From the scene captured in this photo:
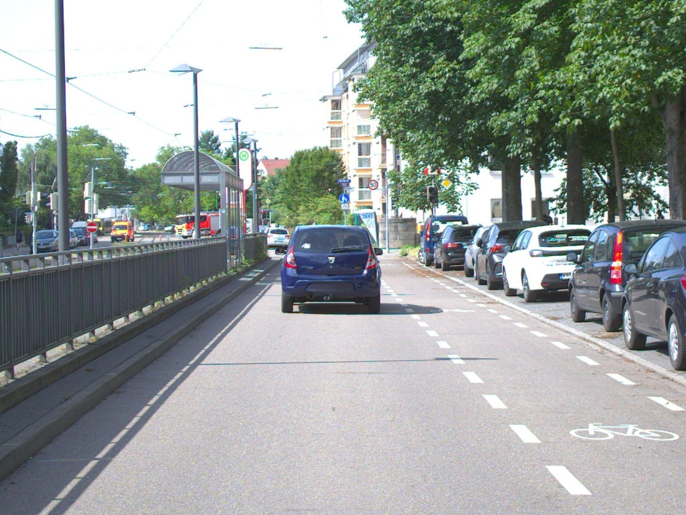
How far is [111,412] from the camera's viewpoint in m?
12.1

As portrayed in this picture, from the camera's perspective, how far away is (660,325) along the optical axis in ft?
56.7

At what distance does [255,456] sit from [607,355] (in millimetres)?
8656

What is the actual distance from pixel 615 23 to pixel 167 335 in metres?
11.5

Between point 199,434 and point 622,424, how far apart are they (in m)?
3.33

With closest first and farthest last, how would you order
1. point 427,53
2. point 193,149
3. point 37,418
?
1. point 37,418
2. point 193,149
3. point 427,53

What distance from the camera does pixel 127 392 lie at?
13521 millimetres

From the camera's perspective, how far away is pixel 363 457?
10095mm

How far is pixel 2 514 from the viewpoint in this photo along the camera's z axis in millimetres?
7971

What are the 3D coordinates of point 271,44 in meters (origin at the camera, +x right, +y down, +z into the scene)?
(-2.81, -8.29, 60.16)

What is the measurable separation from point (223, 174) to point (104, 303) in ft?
72.4

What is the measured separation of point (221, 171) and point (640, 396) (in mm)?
25294

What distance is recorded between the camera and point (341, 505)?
8.38 m

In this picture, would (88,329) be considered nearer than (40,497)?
No

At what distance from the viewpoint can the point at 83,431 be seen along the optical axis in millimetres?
11164

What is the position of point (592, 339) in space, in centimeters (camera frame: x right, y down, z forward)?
(328, 107, 2013)

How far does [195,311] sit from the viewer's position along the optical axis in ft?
77.9

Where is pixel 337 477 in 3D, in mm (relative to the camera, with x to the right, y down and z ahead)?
(-34, 1325, 9331)

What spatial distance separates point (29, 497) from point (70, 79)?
7835 mm

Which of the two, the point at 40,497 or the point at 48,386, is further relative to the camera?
the point at 48,386

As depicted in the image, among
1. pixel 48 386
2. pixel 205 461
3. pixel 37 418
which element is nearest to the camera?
pixel 205 461

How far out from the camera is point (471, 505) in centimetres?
845
